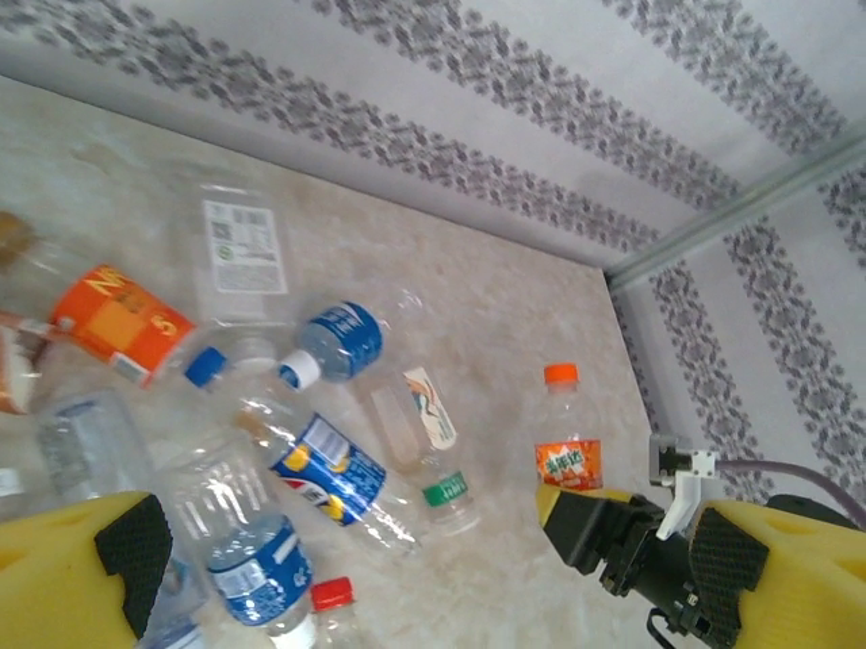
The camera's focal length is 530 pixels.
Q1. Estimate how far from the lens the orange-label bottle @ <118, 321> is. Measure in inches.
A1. 13.9 in

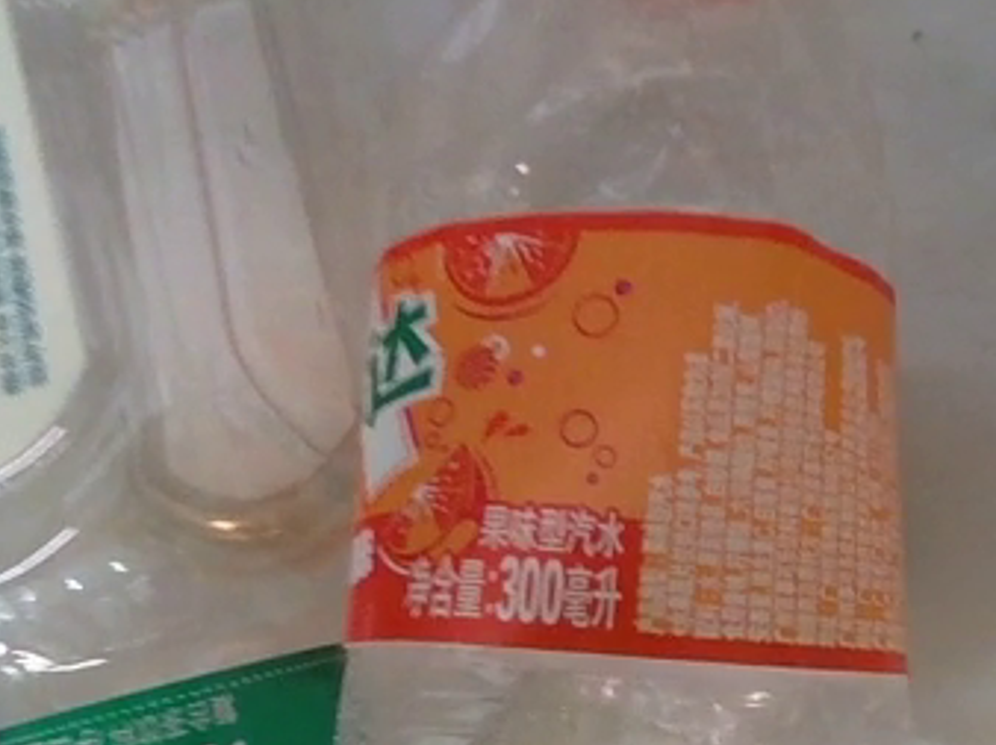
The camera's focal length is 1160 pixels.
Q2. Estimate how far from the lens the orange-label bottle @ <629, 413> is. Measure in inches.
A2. 4.2 in

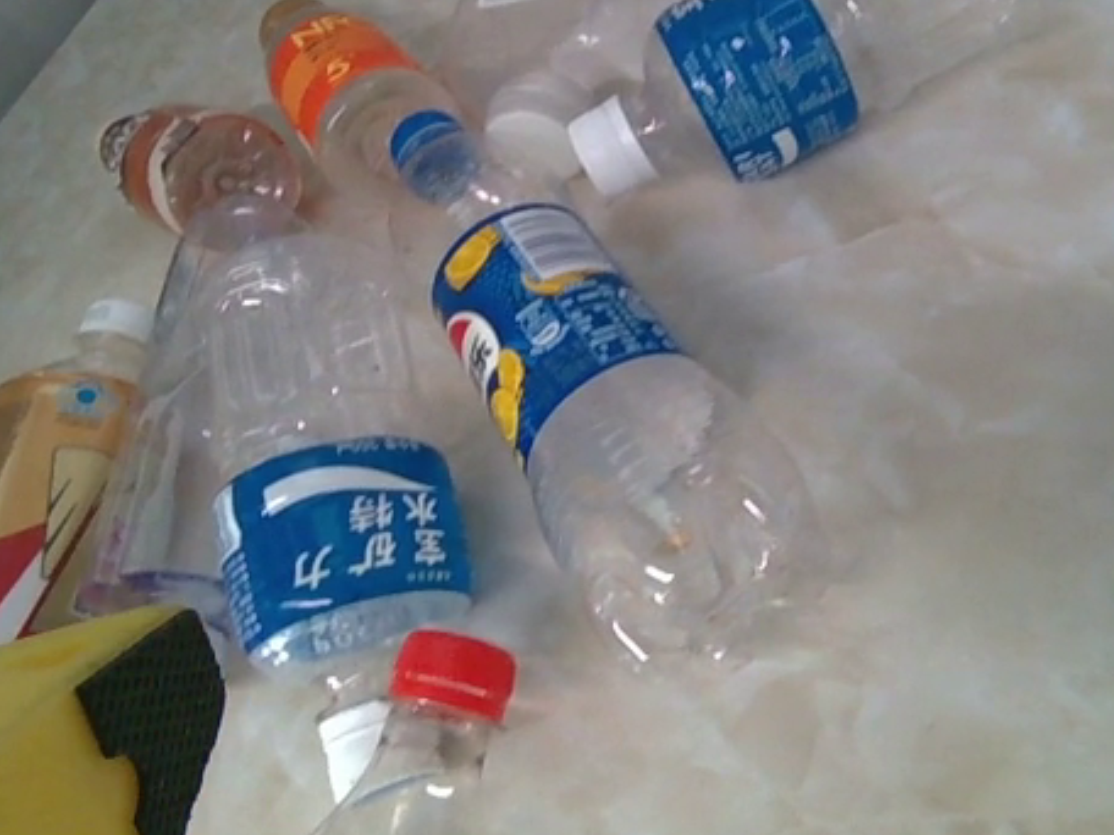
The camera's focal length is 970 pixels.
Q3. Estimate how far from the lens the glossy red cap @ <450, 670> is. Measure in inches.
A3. 9.1 in

